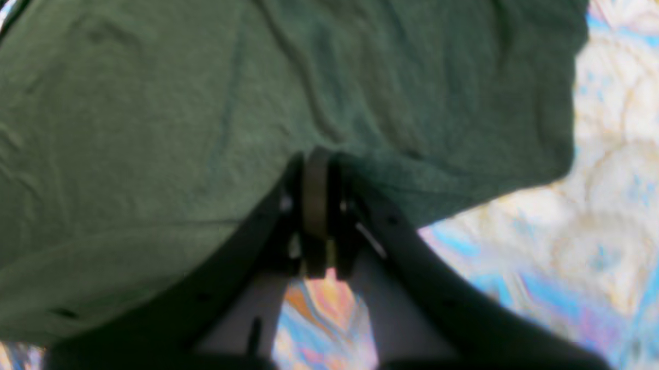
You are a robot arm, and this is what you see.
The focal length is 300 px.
### Quick one: depth of the point at (496, 54)? Report lengths in millimetres. Tell me briefly.
I'd say 133 millimeters.

### What's the distance to the point at (413, 342) from the camera position? Report lengths in millimetres. Tell me briefly.
The point at (413, 342) sits about 63 millimeters away.

### From where this photo was taken, how far away is the point at (325, 61)? Report lengths in millimetres. Tell me briefly.
I'd say 169 millimeters.

### Distance from camera: which is greater, the point at (126, 116) or the point at (548, 186)? Tell me briefly.
The point at (126, 116) is the farther one.

### i need the depth for the point at (628, 140)
Report lengths in millimetres. Tell me briefly.
115 millimeters or so.

### depth of the point at (229, 169)
Report lengths in millimetres. Tell me briefly.
Around 201 millimeters.

